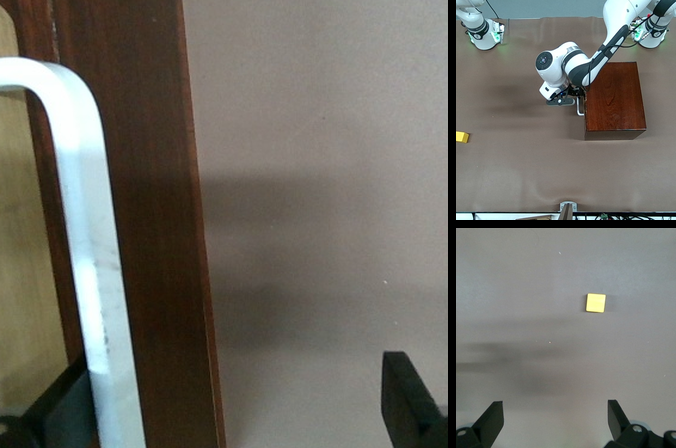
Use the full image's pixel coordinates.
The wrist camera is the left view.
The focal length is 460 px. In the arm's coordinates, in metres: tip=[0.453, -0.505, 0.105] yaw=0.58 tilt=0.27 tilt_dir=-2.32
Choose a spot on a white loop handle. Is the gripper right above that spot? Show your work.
White loop handle: pixel (86, 269)
Going straight down, the gripper lands at: (309, 277)
Error right in the picture ≈ -0.027 m
Error up in the picture ≈ 0.051 m
Picture right, in the arm's axes = (cos(yaw), sin(yaw)) = (cos(0.58), sin(0.58)) = (0.836, 0.548)
Picture up, in the arm's axes = (-sin(yaw), cos(yaw)) = (-0.548, 0.836)
Move = error right × picture right + error up × picture up = -0.027 × (0.836, 0.548) + 0.051 × (-0.548, 0.836) = (-0.051, 0.028) m
Target = tip + move = (0.453, -0.505) + (-0.051, 0.028) = (0.402, -0.477) m
Distance to move = √((-0.051)² + 0.028²) = 0.058 m
Lined up (within 0.02 m)? 0.058 ≥ 0.02, so no
